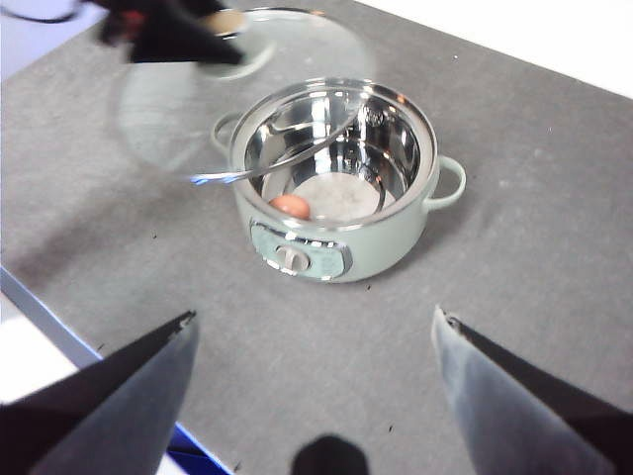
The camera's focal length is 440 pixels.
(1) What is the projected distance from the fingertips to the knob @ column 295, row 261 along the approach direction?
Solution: Still 32.9 cm.
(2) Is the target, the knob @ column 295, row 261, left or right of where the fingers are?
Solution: Easy: left.
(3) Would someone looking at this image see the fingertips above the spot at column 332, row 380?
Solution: Yes.
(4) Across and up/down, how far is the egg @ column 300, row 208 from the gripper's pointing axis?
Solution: Aligning the claw with the egg @ column 300, row 208 in the gripper's own frame takes 2.8 cm left and 9.1 cm down.
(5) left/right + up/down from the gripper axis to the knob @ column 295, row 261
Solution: It's 3.1 cm left and 13.0 cm down in the gripper's frame.
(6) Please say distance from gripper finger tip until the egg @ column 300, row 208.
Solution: Something like 41.1 cm.
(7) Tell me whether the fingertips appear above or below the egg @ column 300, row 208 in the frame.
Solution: In the frame, the fingertips are below the egg @ column 300, row 208.
